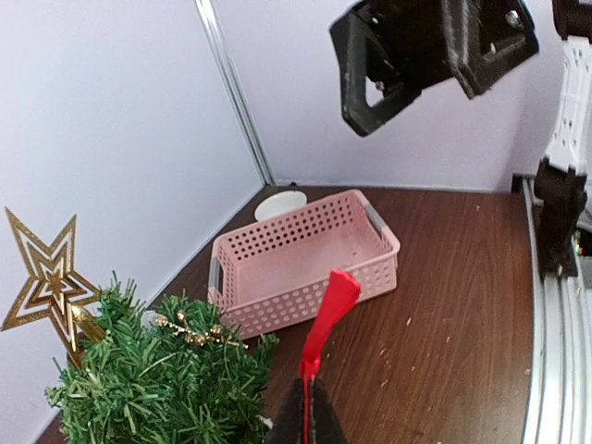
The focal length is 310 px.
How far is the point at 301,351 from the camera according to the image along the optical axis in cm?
43.1

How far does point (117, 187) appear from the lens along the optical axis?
1.894 feet

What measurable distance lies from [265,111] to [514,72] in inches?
25.23

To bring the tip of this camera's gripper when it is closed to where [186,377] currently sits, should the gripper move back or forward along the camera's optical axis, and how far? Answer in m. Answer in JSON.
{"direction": "forward", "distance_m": 0.076}

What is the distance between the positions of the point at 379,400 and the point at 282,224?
370 millimetres

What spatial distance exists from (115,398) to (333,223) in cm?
52.2

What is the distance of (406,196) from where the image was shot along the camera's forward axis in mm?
671

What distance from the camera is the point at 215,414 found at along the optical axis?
152mm

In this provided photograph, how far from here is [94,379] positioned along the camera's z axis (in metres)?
0.14

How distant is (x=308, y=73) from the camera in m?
0.70

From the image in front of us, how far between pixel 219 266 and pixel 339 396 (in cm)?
30.7

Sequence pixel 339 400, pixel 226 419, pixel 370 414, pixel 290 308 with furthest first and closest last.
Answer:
pixel 290 308 > pixel 339 400 > pixel 370 414 > pixel 226 419

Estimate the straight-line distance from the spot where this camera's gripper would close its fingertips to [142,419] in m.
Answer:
0.11

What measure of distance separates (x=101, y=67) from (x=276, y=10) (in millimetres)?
423

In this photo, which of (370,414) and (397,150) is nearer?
(370,414)

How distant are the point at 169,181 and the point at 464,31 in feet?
2.35

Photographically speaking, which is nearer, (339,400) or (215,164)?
(339,400)

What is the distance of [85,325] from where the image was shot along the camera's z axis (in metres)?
0.14

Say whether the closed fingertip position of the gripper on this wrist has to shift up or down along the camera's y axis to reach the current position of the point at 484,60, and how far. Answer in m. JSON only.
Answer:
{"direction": "up", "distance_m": 0.111}

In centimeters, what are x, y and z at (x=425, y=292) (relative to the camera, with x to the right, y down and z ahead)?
(18.5, 9.4, 44.7)

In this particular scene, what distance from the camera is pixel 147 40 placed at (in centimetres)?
57.6

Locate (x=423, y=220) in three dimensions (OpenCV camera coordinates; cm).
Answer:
(23.6, -2.2, 58.6)

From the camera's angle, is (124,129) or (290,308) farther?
(124,129)

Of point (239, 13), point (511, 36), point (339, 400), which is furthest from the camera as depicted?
point (239, 13)

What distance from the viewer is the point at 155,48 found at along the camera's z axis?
23.64 inches

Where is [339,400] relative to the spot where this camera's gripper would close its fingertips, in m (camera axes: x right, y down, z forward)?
(0.043, 0.160, 0.258)

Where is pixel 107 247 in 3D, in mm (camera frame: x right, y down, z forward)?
(-411, 33, 564)
